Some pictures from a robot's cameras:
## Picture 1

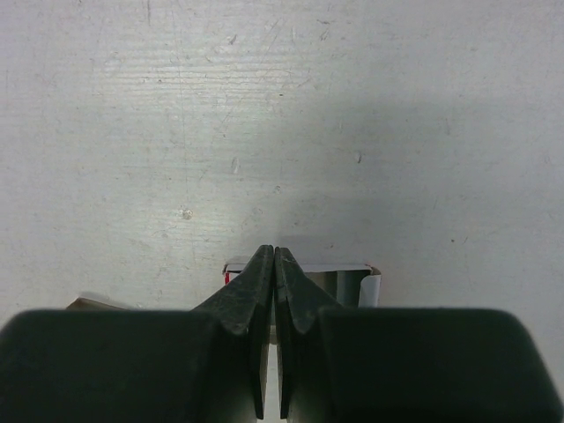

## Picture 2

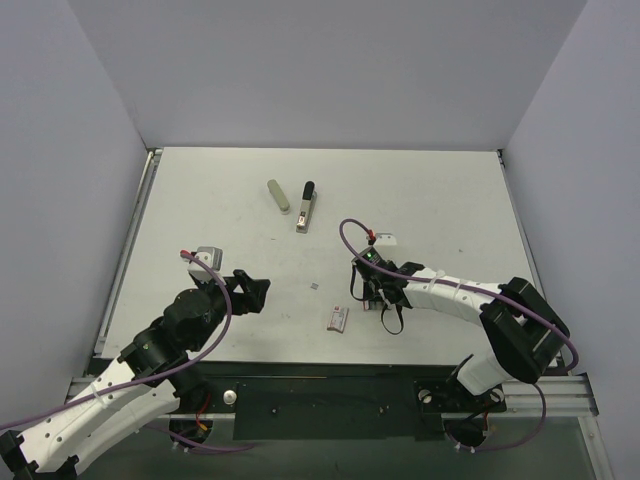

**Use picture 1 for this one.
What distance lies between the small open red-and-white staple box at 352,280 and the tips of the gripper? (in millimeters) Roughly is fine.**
40

